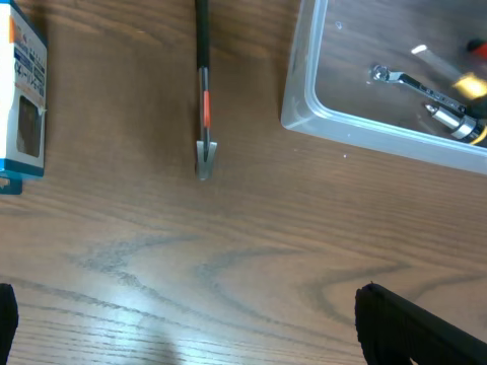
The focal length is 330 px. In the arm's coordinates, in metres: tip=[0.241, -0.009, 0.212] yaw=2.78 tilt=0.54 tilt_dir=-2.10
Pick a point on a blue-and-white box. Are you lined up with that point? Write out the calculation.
Blue-and-white box: at (12, 47)
Where the gripper would land: (175, 236)
Offset right in the image ≈ -0.125 m
Offset up in the image ≈ 0.146 m
Image right, in the arm's axes = (cos(yaw), sin(yaw)) = (cos(2.78), sin(2.78)) = (-0.935, 0.354)
Image up, in the arm's axes = (-sin(yaw), cos(yaw)) = (-0.354, -0.935)
Move = offset right × image right + offset up × image up = -0.125 × (-0.935, 0.354) + 0.146 × (-0.354, -0.935) = (0.065, -0.181) m
Goal = tip + move = (0.241, -0.009) + (0.065, -0.181) = (0.306, -0.190) m
Length of the move = √(0.065² + (-0.181)²) = 0.192 m
Lined up (within 0.02 m)? 0.192 ≥ 0.02, so no
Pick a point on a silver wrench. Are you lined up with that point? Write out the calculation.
Silver wrench: at (383, 74)
Where the gripper would land: (175, 236)
Offset right in the image ≈ 0.215 m
Offset up in the image ≈ 0.169 m
Image right, in the arm's axes = (cos(yaw), sin(yaw)) = (cos(2.78), sin(2.78)) = (-0.935, 0.354)
Image up, in the arm's axes = (-sin(yaw), cos(yaw)) = (-0.354, -0.935)
Move = offset right × image right + offset up × image up = 0.215 × (-0.935, 0.354) + 0.169 × (-0.354, -0.935) = (-0.261, -0.082) m
Goal = tip + move = (0.241, -0.009) + (-0.261, -0.082) = (-0.020, -0.091) m
Length of the move = √((-0.261)² + (-0.082)²) = 0.274 m
Lined up (within 0.02 m)? 0.274 ≥ 0.02, so no
